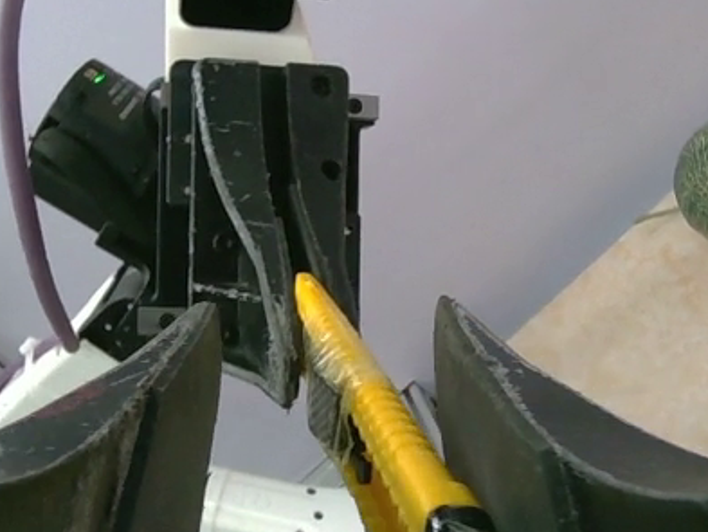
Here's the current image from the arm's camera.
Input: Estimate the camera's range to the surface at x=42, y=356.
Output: 44 centimeters.
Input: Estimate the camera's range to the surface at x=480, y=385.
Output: 10 centimeters.
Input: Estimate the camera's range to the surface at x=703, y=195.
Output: 59 centimeters.
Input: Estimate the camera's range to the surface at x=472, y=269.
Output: 83 centimeters.
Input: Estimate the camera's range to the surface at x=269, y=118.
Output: 24 centimeters.
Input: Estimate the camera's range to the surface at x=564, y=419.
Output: 9 centimeters.
